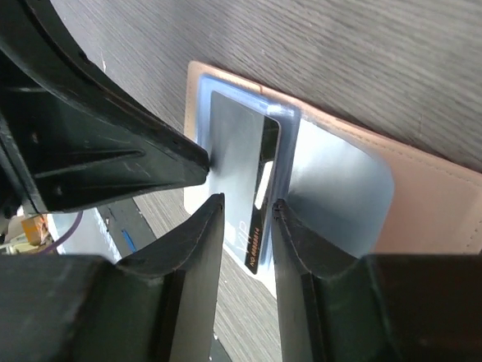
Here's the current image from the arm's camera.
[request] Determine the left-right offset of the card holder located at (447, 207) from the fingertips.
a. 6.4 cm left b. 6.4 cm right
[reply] b
